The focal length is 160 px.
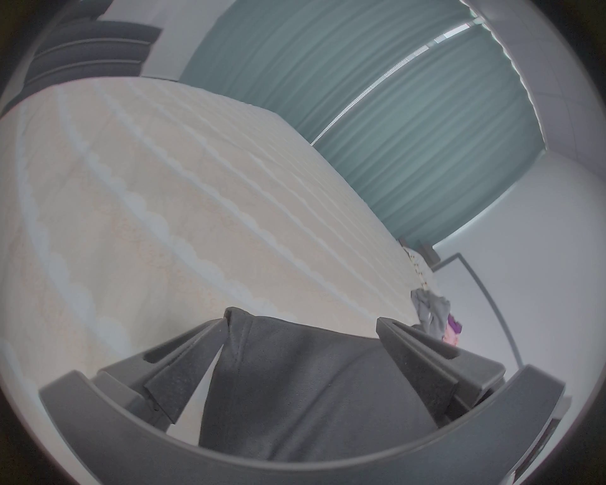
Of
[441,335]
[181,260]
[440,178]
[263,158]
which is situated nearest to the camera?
[181,260]

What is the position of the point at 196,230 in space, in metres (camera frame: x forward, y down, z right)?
(0.130, -0.011, -0.094)

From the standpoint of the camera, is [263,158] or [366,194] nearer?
[263,158]

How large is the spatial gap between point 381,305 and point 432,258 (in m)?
1.707

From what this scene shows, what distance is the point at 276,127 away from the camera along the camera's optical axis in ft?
2.040

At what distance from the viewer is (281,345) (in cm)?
12.1

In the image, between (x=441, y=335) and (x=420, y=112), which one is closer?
(x=441, y=335)

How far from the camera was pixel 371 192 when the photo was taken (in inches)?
57.19

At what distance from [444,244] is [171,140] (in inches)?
92.86

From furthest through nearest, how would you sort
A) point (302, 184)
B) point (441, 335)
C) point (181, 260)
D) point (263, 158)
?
point (441, 335) > point (302, 184) > point (263, 158) > point (181, 260)

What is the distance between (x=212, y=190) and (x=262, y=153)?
20.8 cm

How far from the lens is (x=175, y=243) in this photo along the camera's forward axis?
0.110m

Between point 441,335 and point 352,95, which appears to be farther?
point 352,95

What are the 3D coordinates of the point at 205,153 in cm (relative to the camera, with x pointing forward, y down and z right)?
(19.3, -12.6, -13.7)

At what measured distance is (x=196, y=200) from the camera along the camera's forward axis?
5.71 inches

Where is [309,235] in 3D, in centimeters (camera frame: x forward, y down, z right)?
(26.4, -1.2, 1.2)

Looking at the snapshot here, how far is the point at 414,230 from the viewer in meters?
1.619

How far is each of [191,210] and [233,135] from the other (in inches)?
9.50

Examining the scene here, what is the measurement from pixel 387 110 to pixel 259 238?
62.04 inches

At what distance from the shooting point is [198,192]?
0.152 meters

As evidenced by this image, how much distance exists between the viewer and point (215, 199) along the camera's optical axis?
16.5 centimetres

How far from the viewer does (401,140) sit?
114.0 cm

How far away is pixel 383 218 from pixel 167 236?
1782 mm
